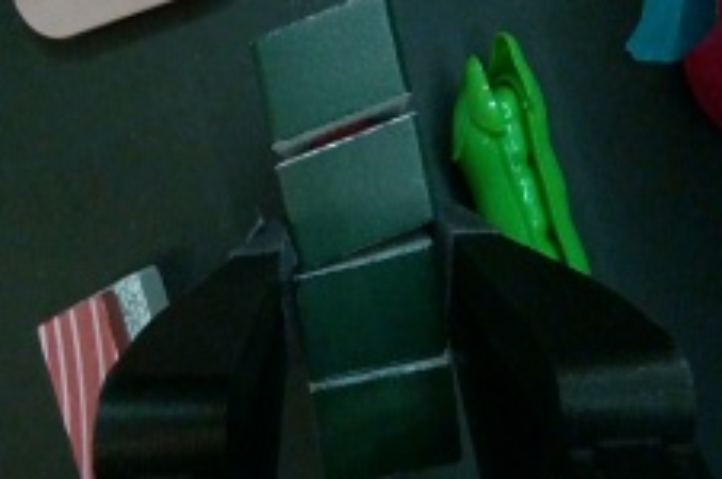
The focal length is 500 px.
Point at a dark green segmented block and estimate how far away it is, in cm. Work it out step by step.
Location: (381, 311)
Opposite edges: (302, 322), (440, 294)
Apparent size = √((440 − 302)² + (322 − 294)²) = 141 px
Physical size ≈ 3.3 cm
Depth = focal length × physical size / apparent size = 500 × 3.3 / 141 = 11.7 cm
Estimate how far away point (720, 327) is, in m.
0.197
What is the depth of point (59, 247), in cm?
19.4
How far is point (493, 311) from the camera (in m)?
0.094
